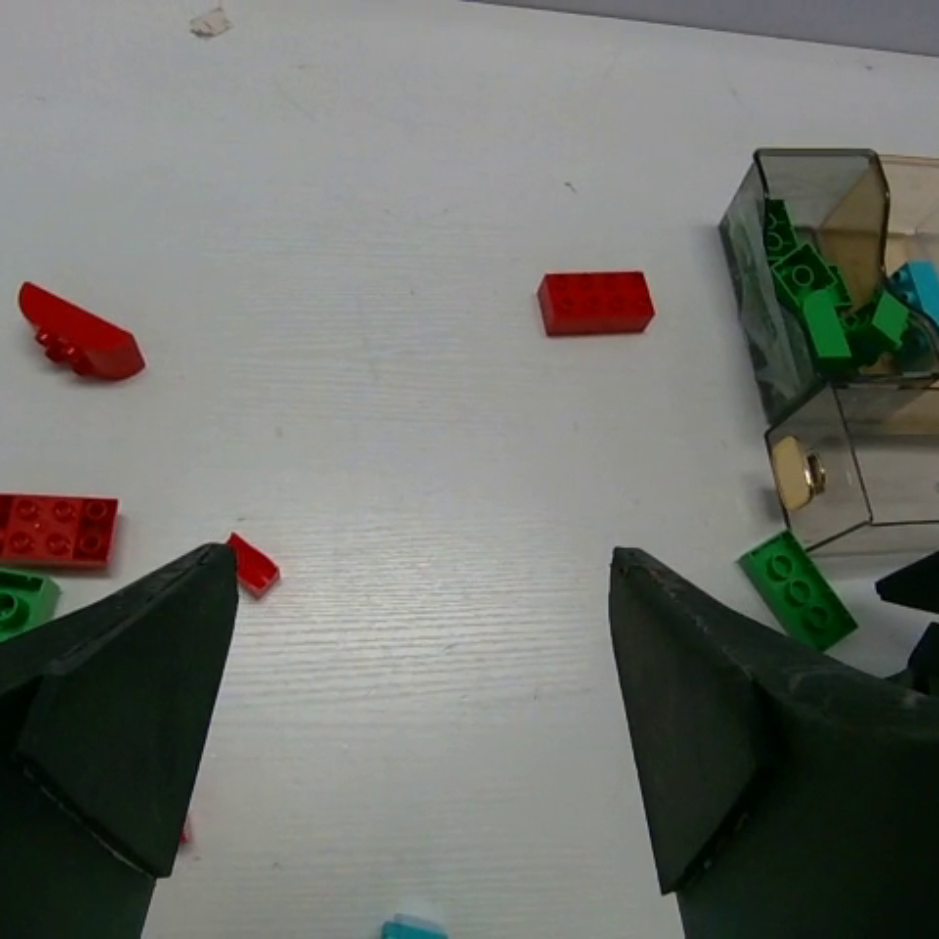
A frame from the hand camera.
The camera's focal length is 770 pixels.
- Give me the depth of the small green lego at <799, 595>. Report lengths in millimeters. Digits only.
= 416
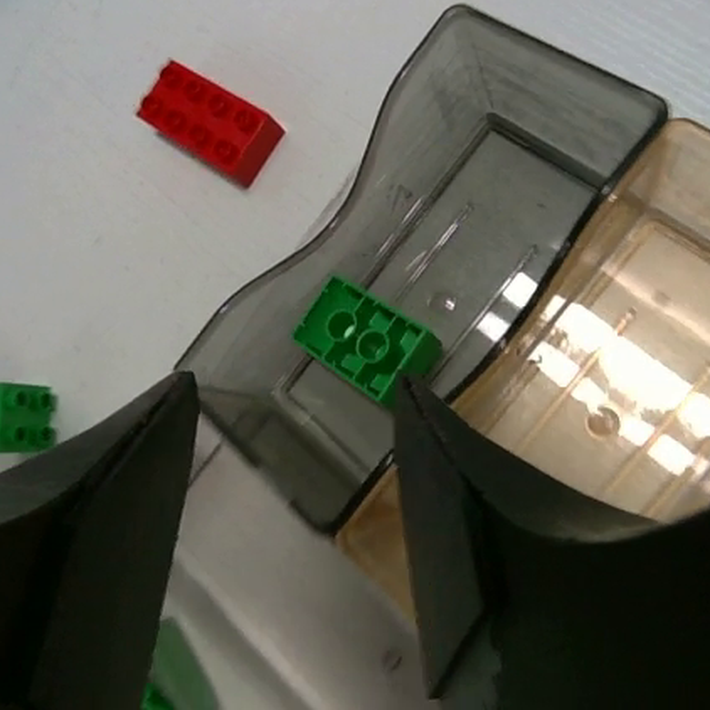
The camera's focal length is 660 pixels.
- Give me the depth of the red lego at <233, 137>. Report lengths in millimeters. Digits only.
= 288
